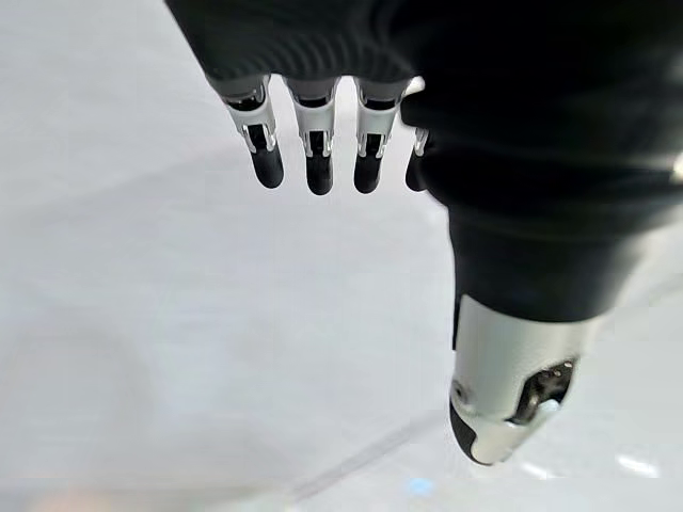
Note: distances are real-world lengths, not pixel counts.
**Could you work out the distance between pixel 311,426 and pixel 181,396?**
About 27.0 centimeters.

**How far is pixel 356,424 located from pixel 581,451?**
About 48.4 centimeters.

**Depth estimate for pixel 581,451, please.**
About 69.9 centimeters.

